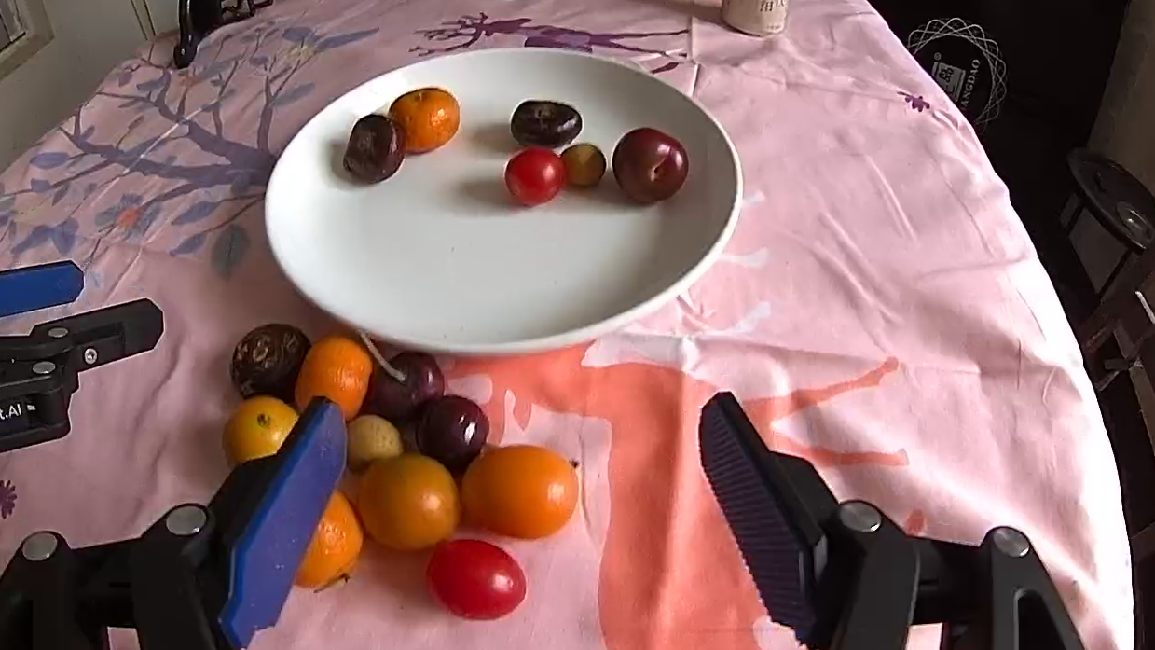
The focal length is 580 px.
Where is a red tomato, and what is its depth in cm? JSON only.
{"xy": [476, 578], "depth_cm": 16.2}
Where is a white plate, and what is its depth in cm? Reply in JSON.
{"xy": [442, 289], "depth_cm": 27.2}
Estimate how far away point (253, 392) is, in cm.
22.4
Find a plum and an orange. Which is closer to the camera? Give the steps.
Plum: at (649, 165), depth ≈ 28.7 cm
Orange: at (425, 118), depth ≈ 32.8 cm
Depths: 28.7 < 32.8
Closer to the camera: plum
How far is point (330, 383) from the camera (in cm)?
21.1
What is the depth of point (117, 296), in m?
0.284
